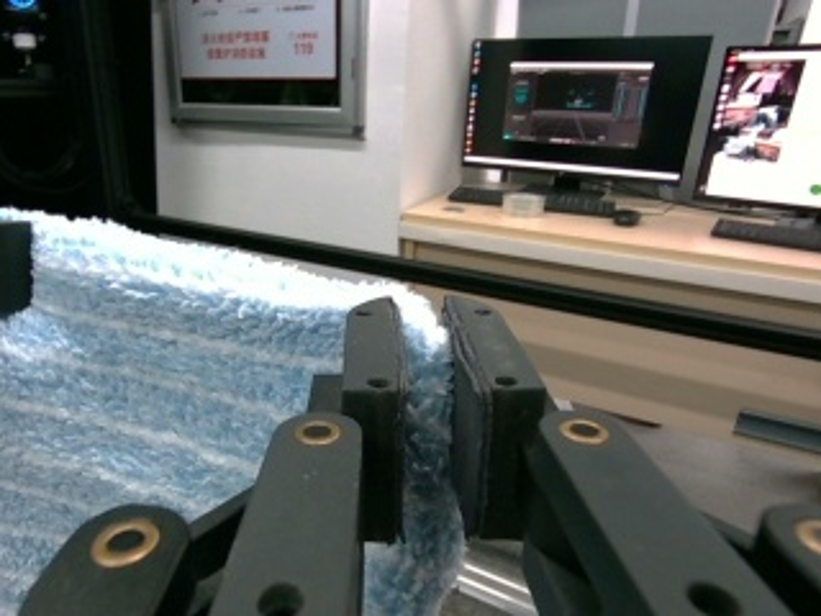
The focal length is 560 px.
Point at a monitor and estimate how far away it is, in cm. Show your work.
Position in the image: (581, 103)
Edges: (465, 112), (694, 112)
Size in pixels = 694 - 465 = 229 px
Real size ≈ 60.0 cm
Distance = focal length · real size / size in pixels = 560 · 60.0 / 229 = 146.7 cm
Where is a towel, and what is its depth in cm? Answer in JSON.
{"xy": [132, 383], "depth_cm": 14.5}
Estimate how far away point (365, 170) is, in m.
1.40
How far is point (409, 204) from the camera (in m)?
1.44
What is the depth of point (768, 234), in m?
1.21
